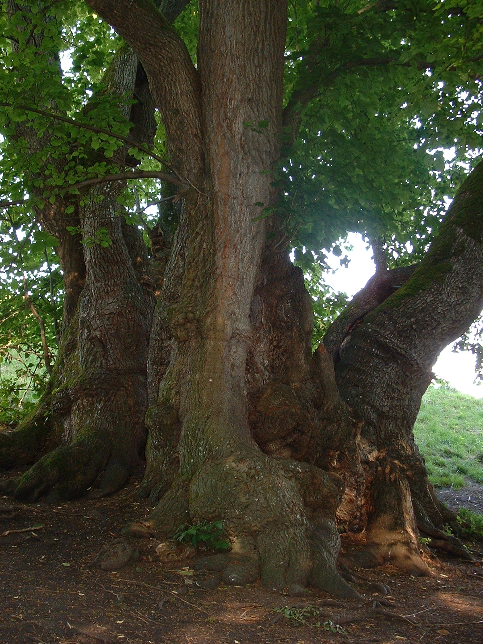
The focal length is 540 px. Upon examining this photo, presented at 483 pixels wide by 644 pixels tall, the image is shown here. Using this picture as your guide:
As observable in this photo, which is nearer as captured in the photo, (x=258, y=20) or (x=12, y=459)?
(x=258, y=20)

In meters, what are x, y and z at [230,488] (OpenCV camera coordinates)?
(-0.09, 1.37, 4.49)

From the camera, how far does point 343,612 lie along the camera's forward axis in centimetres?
370

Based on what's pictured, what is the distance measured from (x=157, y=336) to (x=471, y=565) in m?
4.07

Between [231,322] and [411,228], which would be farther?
[411,228]

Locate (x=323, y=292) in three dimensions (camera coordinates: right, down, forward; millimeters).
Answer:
(1652, -588, 10984)

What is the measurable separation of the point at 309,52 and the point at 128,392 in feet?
15.1

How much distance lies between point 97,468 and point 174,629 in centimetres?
347

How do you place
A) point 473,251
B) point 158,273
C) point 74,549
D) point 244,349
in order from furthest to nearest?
point 158,273
point 473,251
point 244,349
point 74,549

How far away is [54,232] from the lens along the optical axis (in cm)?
785

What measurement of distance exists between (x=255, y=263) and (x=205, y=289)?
591 mm

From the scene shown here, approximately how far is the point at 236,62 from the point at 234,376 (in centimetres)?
302

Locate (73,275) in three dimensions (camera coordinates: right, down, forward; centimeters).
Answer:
(-248, -68, 807)

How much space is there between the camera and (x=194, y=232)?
5414mm

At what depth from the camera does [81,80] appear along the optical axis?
8.66 metres

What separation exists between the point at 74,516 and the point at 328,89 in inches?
211

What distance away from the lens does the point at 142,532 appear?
4.51 meters

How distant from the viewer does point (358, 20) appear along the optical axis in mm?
5773

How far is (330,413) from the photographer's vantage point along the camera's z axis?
572cm

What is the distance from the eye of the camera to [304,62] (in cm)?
613

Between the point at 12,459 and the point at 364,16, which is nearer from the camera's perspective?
the point at 364,16

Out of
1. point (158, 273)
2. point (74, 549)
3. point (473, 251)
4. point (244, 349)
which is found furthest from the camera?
point (158, 273)

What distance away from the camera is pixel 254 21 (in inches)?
208
